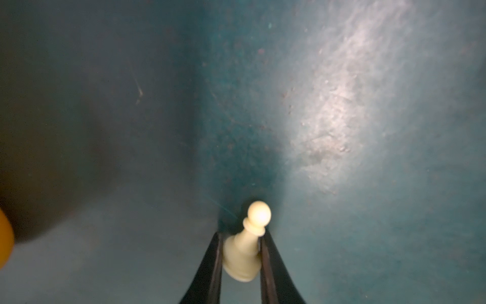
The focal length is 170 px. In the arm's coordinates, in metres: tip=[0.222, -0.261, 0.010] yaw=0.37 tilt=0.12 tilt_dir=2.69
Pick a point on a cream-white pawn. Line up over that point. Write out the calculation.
Cream-white pawn: at (242, 260)
Spot straight below the gripper: (241, 244)
Offset right in the image ≈ 0.001 m
Offset up in the image ≈ 0.002 m
Image right, in the arm's axes = (cos(yaw), sin(yaw)) = (cos(0.37), sin(0.37)) = (0.932, 0.362)
Image up, in the arm's axes = (-sin(yaw), cos(yaw)) = (-0.362, 0.932)
Move = offset right * image right + offset up * image up = 0.001 * (0.932, 0.362) + 0.002 * (-0.362, 0.932) = (0.000, 0.002) m
Target = tip + move = (0.222, -0.261) + (0.000, 0.002) = (0.222, -0.259) m
Length of the move = sqrt(0.000^2 + 0.002^2) = 0.002 m
Already lined up (within 0.02 m)? 0.002 < 0.02, so yes
